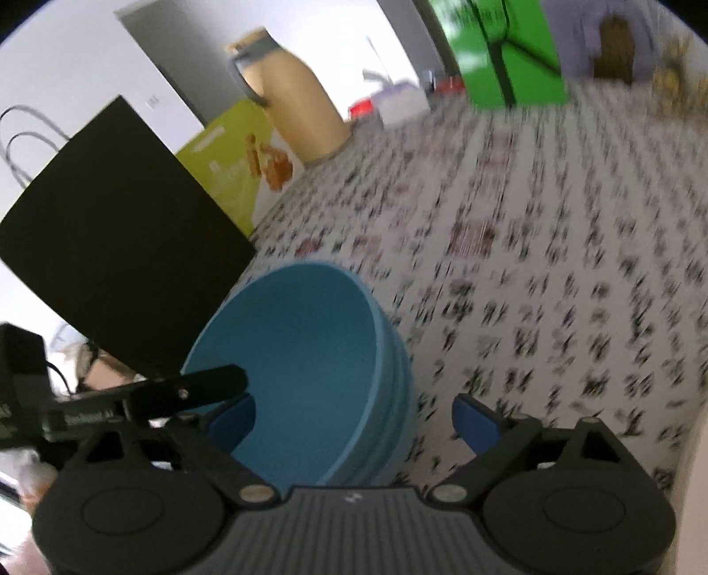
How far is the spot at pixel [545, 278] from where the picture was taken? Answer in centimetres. 25.0 centimeters
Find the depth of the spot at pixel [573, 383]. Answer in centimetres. 19.2 centimeters
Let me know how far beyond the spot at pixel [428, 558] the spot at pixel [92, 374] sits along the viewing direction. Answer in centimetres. 134.0 centimeters
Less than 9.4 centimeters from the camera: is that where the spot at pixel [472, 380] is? no
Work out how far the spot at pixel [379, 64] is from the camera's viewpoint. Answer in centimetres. 231.8 centimeters
